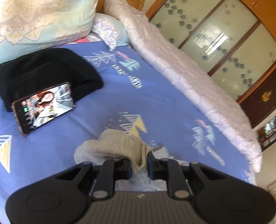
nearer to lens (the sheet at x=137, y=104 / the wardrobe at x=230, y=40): the sheet
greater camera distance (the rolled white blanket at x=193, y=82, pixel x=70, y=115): the rolled white blanket at x=193, y=82
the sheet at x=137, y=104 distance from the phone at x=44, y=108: 0.311 m
